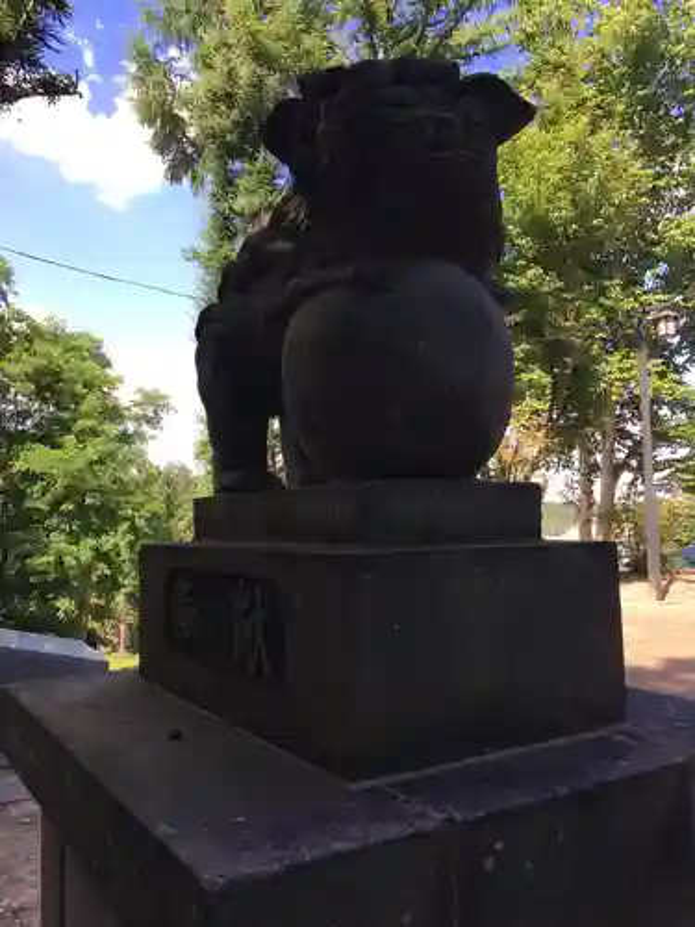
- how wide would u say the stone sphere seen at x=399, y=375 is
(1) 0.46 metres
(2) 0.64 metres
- 1
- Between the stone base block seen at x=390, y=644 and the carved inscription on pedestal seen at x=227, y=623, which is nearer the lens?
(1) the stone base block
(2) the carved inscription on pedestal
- 1
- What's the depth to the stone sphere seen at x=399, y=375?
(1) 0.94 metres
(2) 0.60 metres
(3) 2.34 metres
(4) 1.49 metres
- 3
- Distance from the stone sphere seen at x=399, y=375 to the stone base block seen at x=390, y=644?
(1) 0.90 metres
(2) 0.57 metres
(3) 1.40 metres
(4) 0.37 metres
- 2
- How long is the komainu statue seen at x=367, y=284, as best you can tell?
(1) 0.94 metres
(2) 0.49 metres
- 1
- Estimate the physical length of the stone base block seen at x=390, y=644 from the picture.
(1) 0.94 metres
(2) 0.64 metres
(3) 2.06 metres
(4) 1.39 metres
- 1
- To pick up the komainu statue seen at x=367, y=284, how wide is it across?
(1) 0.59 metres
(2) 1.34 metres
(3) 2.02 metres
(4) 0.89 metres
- 1
